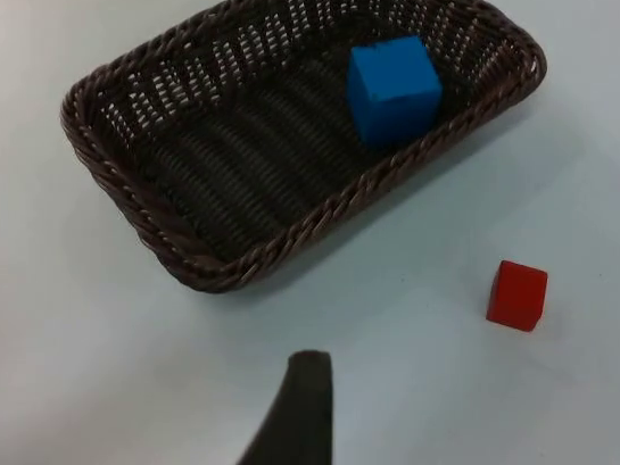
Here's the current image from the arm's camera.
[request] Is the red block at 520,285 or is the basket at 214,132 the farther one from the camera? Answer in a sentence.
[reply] Out of the red block at 520,285 and the basket at 214,132, the one further from the camera is the basket.
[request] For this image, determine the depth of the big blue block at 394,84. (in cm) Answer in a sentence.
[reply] Looking through the camera, the big blue block at 394,84 is about 45.7 centimetres away.
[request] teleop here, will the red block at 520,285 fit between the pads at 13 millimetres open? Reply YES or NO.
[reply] NO
